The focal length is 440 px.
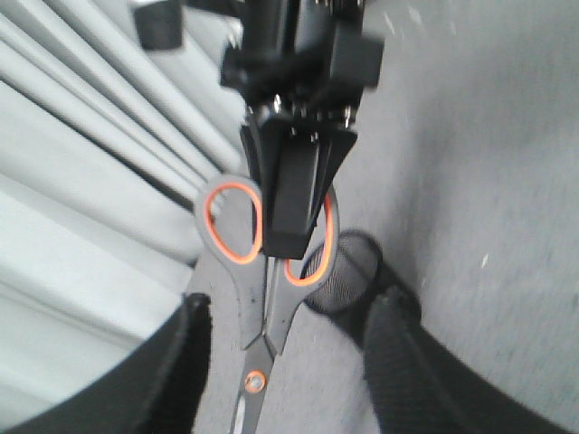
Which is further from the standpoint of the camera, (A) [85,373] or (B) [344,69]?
(A) [85,373]

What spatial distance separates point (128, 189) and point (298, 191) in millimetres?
539

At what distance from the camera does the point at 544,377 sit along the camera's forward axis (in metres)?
0.35

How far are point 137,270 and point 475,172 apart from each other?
1.543 ft

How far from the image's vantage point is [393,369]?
0.09 metres

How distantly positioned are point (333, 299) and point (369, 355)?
0.30 m

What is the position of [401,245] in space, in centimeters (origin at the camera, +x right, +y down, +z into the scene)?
(12.9, 5.4, 51.8)

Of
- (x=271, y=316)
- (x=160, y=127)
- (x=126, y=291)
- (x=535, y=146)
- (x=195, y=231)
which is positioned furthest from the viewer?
(x=195, y=231)

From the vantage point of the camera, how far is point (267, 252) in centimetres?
23.1

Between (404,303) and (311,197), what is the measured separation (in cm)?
26.4

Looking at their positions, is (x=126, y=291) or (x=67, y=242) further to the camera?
(x=126, y=291)

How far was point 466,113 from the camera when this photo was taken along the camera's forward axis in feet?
1.94

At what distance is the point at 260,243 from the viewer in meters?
0.23

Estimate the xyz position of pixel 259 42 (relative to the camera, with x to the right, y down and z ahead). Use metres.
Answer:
(-0.015, -0.074, 0.212)

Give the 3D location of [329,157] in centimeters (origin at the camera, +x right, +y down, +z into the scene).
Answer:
(2.0, -2.1, 22.2)

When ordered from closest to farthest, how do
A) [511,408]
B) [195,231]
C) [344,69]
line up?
[511,408] < [344,69] < [195,231]

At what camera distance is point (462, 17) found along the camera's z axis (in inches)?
28.76

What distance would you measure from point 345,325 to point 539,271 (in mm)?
183

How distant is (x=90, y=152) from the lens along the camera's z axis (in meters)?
0.66

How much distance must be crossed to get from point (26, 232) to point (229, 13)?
1.473ft

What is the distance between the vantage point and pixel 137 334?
650 millimetres

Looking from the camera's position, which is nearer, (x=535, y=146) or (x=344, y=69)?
(x=344, y=69)

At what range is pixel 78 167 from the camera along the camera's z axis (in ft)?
2.10
